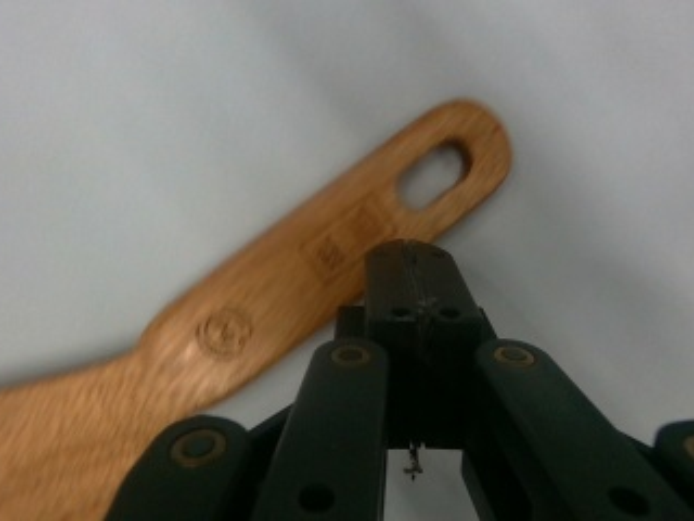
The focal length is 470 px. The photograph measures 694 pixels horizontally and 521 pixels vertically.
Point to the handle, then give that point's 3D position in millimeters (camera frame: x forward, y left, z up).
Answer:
(332, 255), at (110, 3, 1)

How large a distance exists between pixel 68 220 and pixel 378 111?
7.7cm

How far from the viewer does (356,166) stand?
4.42 inches

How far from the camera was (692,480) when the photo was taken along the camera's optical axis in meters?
0.05

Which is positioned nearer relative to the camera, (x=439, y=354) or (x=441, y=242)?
(x=439, y=354)

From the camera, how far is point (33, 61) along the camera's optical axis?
0.351ft

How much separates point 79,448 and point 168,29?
0.09 m

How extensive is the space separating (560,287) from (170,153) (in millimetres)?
103

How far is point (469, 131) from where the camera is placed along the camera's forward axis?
0.11m

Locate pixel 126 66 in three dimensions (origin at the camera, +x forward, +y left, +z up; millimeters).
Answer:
(109, 50, 45)

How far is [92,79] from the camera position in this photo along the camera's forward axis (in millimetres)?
108

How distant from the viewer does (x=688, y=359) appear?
12.6 cm

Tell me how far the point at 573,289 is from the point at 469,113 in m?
0.05

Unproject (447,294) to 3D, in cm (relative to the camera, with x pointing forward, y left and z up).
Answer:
(8.1, -1.7, -0.6)

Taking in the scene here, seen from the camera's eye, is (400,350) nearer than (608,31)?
Yes

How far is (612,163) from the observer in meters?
0.12

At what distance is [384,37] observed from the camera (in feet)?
0.37

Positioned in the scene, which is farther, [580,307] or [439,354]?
[580,307]
